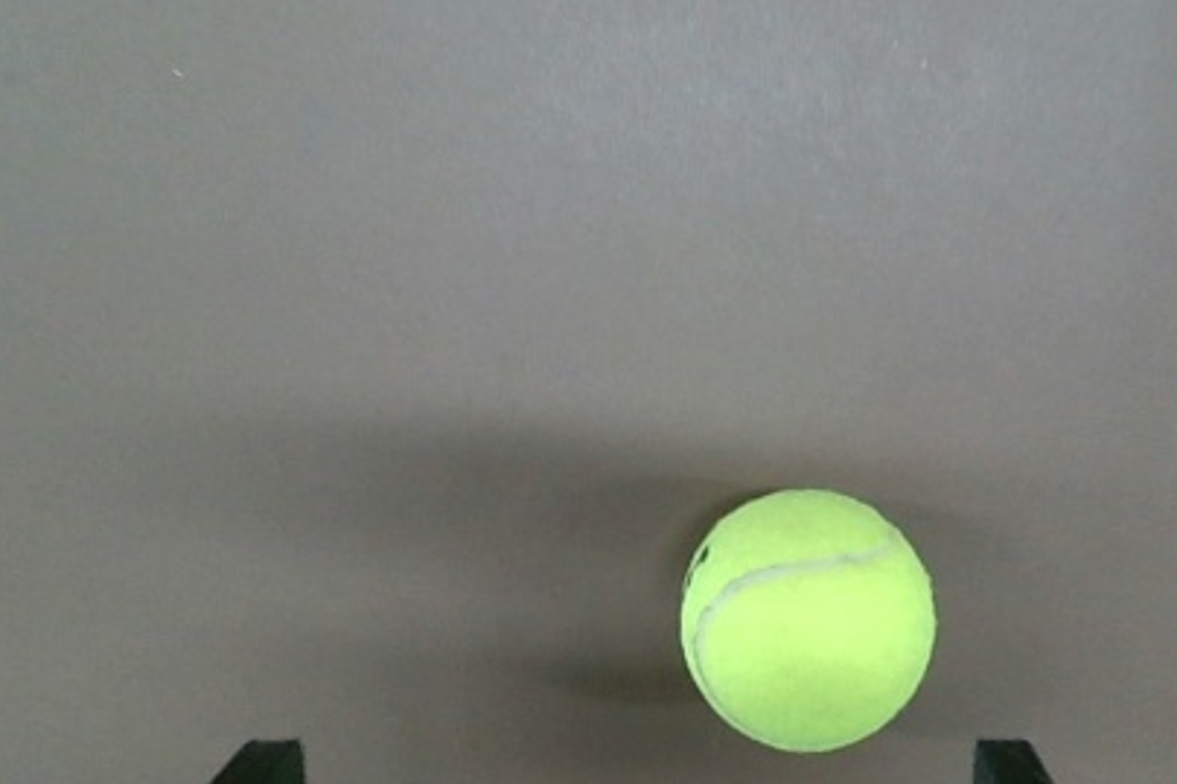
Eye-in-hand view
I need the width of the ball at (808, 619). 6.1cm
